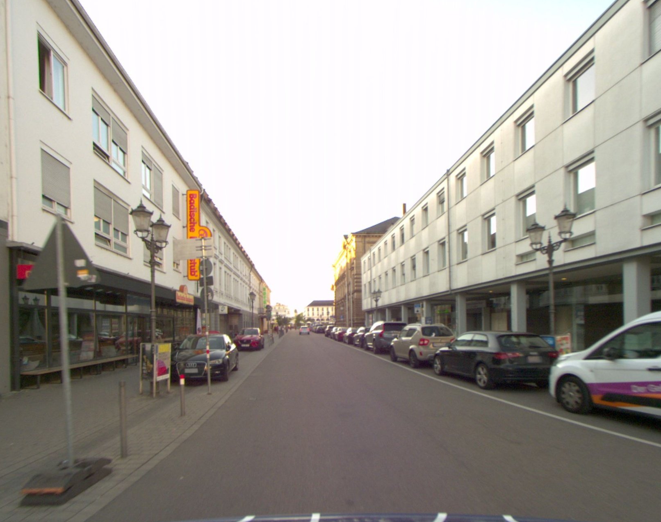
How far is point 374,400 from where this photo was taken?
7.92 metres

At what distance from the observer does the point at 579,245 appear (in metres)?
14.7

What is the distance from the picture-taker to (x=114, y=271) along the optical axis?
14231 millimetres

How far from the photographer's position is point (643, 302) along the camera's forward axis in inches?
471

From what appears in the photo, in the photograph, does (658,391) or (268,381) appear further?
(268,381)

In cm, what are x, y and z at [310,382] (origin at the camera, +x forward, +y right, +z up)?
(1069, -61, -363)

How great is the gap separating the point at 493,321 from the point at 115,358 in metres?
22.9

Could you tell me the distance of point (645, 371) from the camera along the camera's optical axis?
520 cm

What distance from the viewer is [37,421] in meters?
6.44

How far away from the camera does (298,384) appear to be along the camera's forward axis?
1034cm

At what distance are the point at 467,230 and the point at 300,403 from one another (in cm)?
1885

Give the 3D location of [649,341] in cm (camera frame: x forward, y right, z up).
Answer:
(555, 470, -121)

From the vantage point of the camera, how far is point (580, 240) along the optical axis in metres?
14.5

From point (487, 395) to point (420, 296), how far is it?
2282cm

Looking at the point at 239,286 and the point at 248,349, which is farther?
the point at 239,286

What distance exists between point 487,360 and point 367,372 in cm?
491

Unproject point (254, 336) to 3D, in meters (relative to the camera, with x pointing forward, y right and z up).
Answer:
(24.26, -5.06, -5.09)

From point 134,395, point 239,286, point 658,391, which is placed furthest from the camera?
point 239,286

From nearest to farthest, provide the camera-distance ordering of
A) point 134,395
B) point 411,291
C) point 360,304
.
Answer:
point 134,395, point 411,291, point 360,304

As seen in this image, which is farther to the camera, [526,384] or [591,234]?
[591,234]

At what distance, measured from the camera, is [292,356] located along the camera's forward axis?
63.8 feet

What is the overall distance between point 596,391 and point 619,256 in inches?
341

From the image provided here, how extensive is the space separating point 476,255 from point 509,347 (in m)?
14.1
